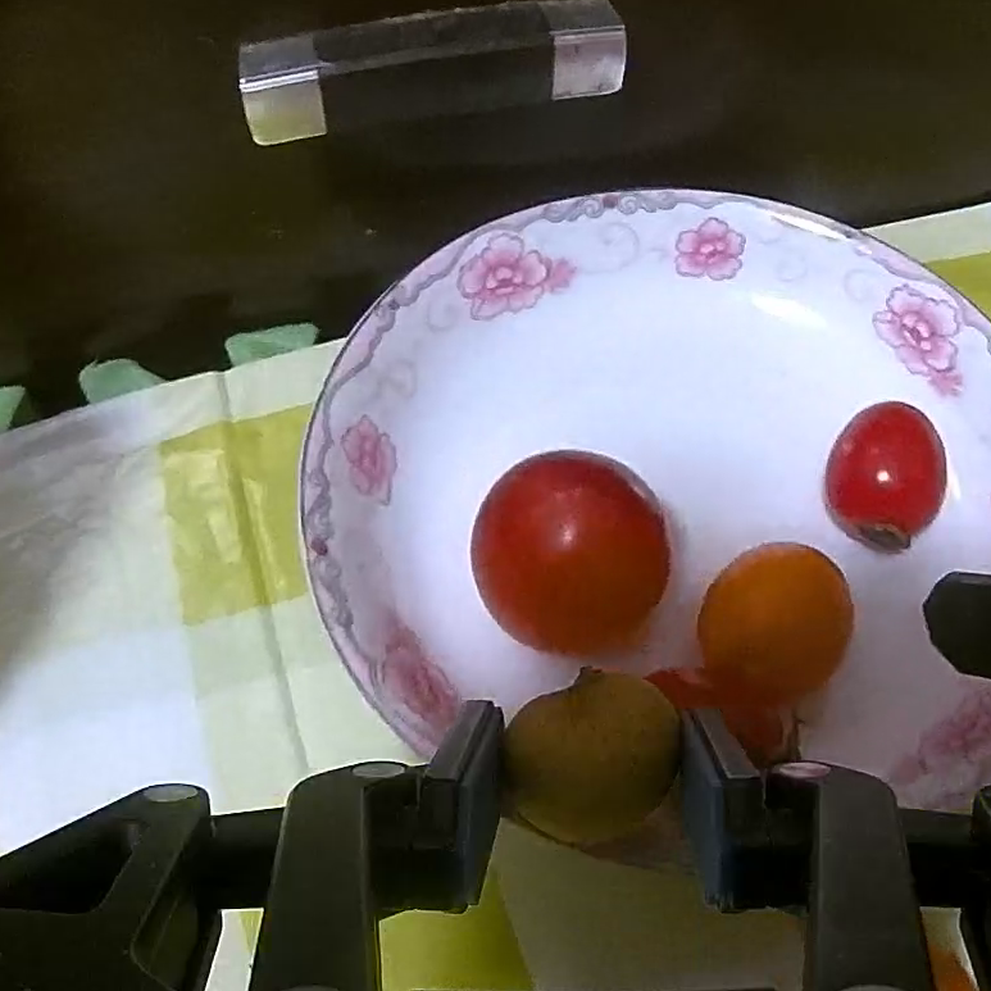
Operator: If the white flowered plate at x=696, y=336 were knocked straight sideways toward the closer of the photo's left and right edges, which edge would it head for, right or left?
Robot: right
Operator: After swapping the positions of the red tomato at x=568, y=533 and the orange at x=774, y=614 in an editor, which side of the red tomato at x=568, y=533 is the orange at x=774, y=614 on, right or left?
Robot: left
Operator: Which vertical rule-of-thirds line is the cloth at x=83, y=598 nearer to: right or left?
Robot: left
Operator: Would the white flowered plate at x=696, y=336 mostly fit inside a crop of the image's left half?
Robot: no
